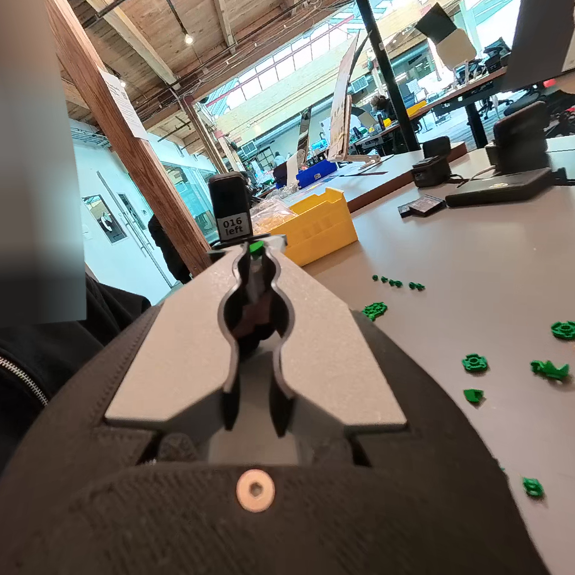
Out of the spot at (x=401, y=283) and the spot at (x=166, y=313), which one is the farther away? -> The spot at (x=401, y=283).
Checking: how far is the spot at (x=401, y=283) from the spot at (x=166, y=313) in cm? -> 36.1 centimetres.
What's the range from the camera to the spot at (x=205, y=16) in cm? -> 420.1 centimetres.
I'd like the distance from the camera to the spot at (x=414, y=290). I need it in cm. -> 38.3 centimetres.
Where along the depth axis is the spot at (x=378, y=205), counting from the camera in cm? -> 80.9 centimetres.
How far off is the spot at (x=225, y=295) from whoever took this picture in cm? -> 9.7 centimetres.
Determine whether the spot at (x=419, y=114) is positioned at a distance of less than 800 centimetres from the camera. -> Yes.
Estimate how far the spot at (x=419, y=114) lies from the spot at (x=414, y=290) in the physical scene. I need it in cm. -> 354.2 centimetres.
